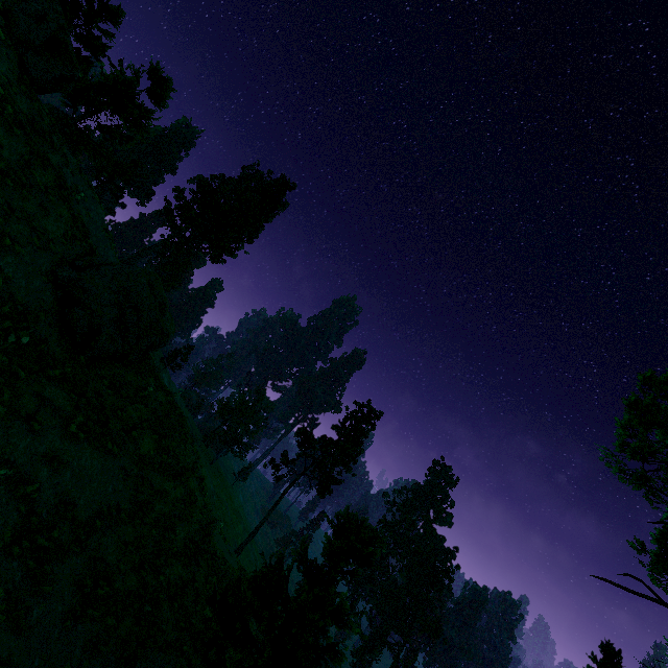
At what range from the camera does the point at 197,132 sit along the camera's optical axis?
77.1m

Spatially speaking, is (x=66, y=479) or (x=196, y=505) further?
(x=196, y=505)

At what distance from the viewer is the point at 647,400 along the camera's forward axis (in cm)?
1733

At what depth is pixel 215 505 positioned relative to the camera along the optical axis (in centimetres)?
4122

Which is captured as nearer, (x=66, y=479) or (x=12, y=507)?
(x=12, y=507)

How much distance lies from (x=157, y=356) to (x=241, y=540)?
29.4 meters

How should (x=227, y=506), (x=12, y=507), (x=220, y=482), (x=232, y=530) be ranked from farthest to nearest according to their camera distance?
(x=220, y=482) → (x=227, y=506) → (x=232, y=530) → (x=12, y=507)

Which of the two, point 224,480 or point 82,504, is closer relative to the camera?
point 82,504

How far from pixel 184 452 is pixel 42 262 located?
33.1 feet

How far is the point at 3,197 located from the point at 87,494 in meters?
9.28

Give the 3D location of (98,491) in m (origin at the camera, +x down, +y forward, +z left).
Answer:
(5.09, 10.81, 7.62)

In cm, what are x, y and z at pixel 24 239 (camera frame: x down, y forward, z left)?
(-297, 1050, 973)

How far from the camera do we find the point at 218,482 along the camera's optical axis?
47.3m

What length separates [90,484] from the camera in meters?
10.5

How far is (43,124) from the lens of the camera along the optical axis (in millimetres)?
13023

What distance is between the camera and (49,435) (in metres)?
9.43

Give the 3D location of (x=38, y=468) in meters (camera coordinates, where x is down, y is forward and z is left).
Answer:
(3.57, 8.89, 7.88)

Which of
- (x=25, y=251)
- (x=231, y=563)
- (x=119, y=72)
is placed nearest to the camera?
(x=25, y=251)

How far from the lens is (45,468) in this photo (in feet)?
29.8

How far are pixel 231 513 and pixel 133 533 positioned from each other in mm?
41514

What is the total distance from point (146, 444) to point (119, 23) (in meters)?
20.4

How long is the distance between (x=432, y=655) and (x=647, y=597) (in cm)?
9187

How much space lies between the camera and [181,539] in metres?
14.2
